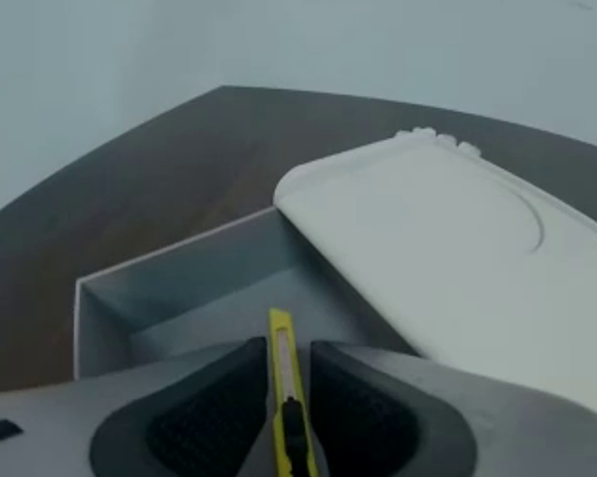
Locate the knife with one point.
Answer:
(287, 423)

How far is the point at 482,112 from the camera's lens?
51.5 centimetres

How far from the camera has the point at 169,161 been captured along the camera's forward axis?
14.21 inches

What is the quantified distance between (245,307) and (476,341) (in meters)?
0.136

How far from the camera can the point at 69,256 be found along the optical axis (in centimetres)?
23.0

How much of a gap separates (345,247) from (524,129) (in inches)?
23.65

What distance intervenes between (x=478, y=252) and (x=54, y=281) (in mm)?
313

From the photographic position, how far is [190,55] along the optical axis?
64.2 cm

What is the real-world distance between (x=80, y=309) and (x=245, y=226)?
0.097 m

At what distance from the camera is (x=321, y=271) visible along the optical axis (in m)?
0.210

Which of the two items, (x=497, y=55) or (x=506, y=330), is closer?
(x=506, y=330)

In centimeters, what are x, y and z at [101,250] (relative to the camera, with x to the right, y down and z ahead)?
(-18.3, 1.6, 23.6)

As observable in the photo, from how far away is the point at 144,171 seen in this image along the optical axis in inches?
13.47

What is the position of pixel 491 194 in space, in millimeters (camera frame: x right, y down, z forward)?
(122, -25, 162)

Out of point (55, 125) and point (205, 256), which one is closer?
point (205, 256)

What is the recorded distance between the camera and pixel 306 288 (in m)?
0.201

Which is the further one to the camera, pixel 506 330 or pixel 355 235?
pixel 355 235

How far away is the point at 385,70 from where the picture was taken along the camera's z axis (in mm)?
530
